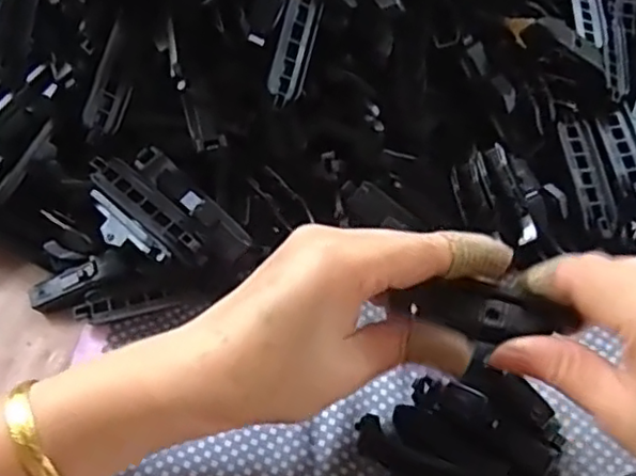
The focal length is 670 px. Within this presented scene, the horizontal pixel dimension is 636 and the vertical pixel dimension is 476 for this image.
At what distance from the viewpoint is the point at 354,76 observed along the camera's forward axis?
34.4 centimetres

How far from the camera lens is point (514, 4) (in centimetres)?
35.8

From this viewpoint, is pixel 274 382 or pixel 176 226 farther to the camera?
pixel 176 226

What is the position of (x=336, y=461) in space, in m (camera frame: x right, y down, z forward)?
(0.008, 0.099, 0.295)

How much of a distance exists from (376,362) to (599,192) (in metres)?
0.166

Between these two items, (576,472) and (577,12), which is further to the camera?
(577,12)

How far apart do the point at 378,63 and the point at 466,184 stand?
0.075 m

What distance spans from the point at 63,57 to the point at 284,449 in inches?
8.68

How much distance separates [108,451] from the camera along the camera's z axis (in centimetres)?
24.9

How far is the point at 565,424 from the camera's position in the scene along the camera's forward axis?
0.999 feet

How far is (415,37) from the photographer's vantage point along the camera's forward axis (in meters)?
0.338

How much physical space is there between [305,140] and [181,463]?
0.557 ft

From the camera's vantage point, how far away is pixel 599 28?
37.4 centimetres

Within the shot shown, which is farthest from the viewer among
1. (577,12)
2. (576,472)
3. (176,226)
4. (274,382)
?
(577,12)

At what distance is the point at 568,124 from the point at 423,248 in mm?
158

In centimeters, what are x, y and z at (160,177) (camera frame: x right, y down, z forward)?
(-7.8, -3.0, 33.5)

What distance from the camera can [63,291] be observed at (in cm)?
33.5

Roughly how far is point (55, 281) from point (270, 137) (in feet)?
0.430

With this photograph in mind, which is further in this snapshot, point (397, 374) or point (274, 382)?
point (397, 374)

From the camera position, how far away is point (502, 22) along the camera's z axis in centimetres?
35.7

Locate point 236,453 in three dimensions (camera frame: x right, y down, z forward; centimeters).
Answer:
(-3.6, 9.7, 30.0)

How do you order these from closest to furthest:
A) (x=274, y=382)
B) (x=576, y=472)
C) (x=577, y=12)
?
1. (x=274, y=382)
2. (x=576, y=472)
3. (x=577, y=12)

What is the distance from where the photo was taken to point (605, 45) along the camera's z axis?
0.365 metres
